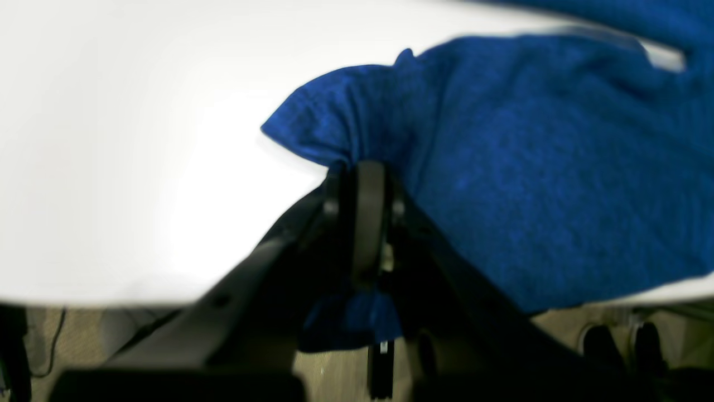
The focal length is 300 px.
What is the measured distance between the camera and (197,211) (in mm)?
122

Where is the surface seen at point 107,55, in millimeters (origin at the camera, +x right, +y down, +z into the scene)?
(-98, -57, 114)

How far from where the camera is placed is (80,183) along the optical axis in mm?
116

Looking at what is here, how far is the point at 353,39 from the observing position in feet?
0.42

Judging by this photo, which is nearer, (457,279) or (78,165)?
(457,279)

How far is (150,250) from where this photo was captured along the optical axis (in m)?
0.12

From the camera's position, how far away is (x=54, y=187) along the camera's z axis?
0.376 feet

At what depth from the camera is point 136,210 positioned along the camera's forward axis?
0.393ft

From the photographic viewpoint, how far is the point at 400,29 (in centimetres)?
13.1

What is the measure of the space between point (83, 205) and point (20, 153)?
29 mm

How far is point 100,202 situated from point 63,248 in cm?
2.2

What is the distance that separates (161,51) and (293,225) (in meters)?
0.09

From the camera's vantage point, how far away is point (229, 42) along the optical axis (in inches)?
4.73

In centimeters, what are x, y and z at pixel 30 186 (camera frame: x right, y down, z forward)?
(-12.7, -0.7, 11.3)

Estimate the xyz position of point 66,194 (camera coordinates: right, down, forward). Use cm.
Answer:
(-11.5, -0.4, 11.5)

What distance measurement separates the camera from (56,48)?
0.369ft

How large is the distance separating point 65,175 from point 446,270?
144 mm

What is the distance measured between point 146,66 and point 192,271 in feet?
0.27

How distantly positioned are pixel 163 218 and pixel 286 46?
8.6 centimetres

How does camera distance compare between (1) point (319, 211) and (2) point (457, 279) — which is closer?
(2) point (457, 279)

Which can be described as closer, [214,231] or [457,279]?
[457,279]
